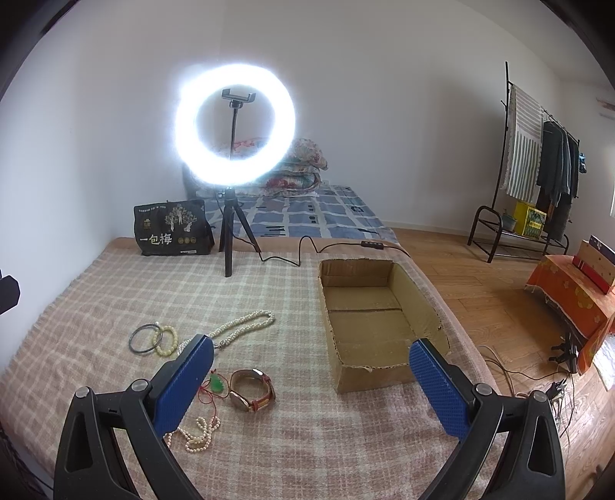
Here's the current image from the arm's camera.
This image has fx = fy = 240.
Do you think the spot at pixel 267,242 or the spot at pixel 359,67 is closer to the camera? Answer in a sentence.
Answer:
The spot at pixel 267,242 sits closer.
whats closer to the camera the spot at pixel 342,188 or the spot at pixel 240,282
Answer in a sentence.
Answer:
The spot at pixel 240,282 is nearer the lens.
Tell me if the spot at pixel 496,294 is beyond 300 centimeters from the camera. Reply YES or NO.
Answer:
NO
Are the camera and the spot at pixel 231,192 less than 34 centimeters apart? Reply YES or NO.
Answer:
NO
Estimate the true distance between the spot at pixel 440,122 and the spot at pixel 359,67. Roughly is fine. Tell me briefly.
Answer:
About 76 centimeters, straight-line.
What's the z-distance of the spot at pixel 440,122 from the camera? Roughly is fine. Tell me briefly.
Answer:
About 141 centimeters.
